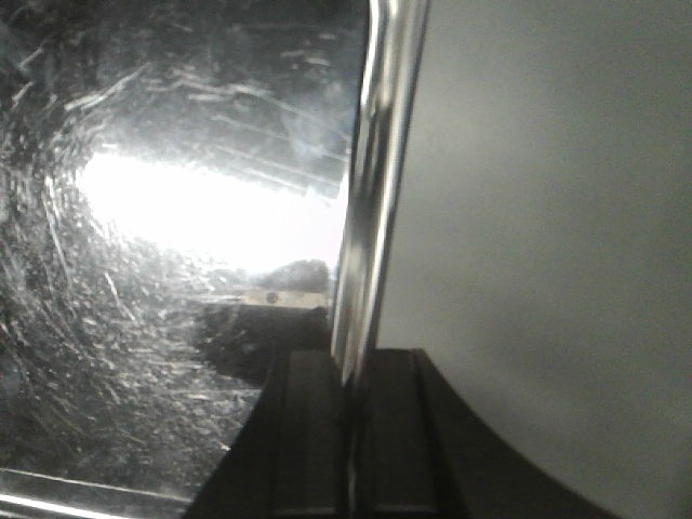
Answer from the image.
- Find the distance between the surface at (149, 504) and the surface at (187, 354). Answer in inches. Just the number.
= 1.9
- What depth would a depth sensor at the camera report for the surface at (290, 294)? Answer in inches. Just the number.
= 5.8
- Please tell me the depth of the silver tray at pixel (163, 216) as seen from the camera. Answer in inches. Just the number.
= 5.8
